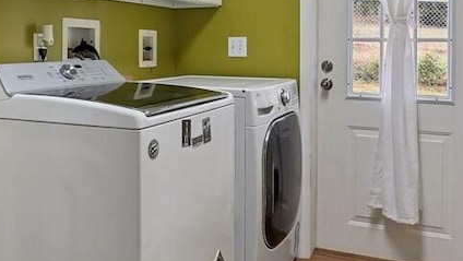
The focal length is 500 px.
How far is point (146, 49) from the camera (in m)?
2.82
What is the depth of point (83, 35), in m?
2.25
